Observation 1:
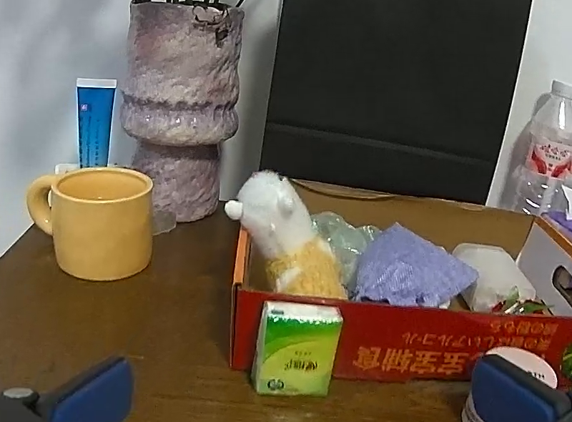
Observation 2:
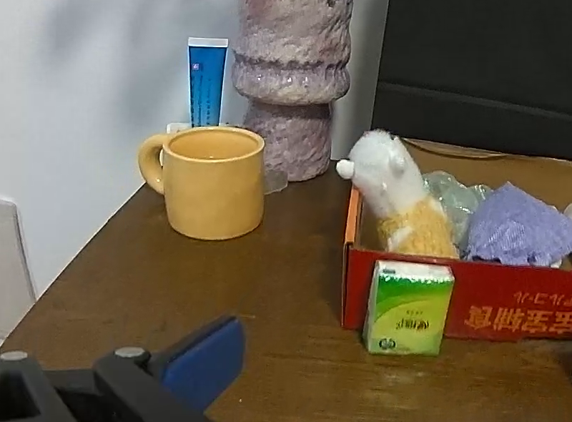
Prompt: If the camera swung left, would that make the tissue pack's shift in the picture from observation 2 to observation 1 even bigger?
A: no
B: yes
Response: A: no

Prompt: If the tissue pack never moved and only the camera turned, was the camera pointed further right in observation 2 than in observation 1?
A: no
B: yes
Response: A: no

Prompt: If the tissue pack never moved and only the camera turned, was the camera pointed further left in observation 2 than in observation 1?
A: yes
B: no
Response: A: yes

